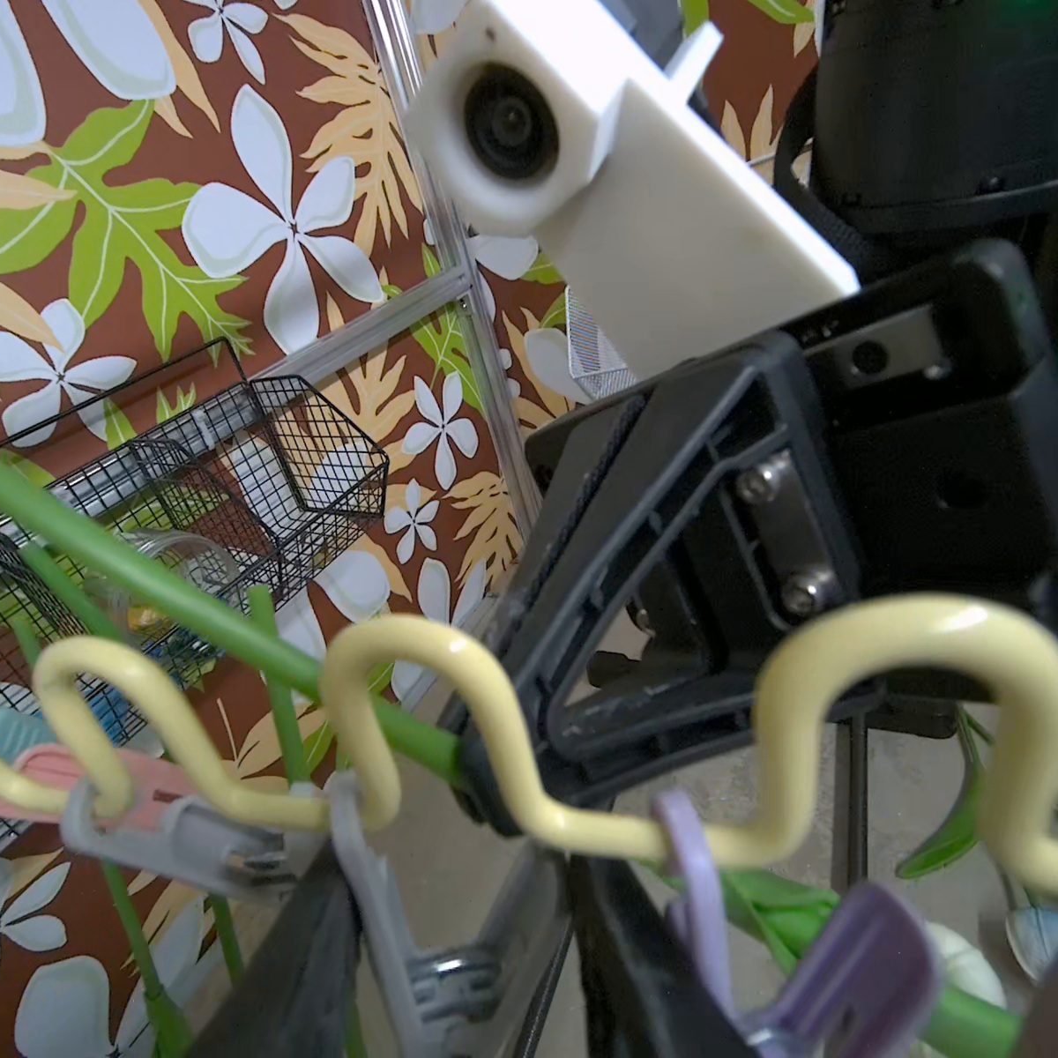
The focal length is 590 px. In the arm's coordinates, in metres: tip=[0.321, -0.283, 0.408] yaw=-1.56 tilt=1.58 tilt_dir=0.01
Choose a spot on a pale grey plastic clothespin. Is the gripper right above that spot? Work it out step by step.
Pale grey plastic clothespin: at (458, 994)
Where the gripper would land: (474, 855)
Gap right in the picture ≈ -0.004 m
Gap up in the picture ≈ -0.016 m
Picture right, in the arm's axes = (cos(yaw), sin(yaw)) = (cos(-1.56), sin(-1.56)) = (0.011, -1.000)
Picture up, in the arm's axes = (-sin(yaw), cos(yaw)) = (1.000, 0.011)
Move = gap right × picture right + gap up × picture up = -0.004 × (0.011, -1.000) + (-0.016) × (1.000, 0.011) = (-0.016, 0.004) m
Goal = tip + move = (0.321, -0.283) + (-0.016, 0.004) = (0.305, -0.279) m
Distance to move = √((-0.016)² + 0.004²) = 0.016 m
Lined up (within 0.02 m)? 0.016 < 0.02, so yes
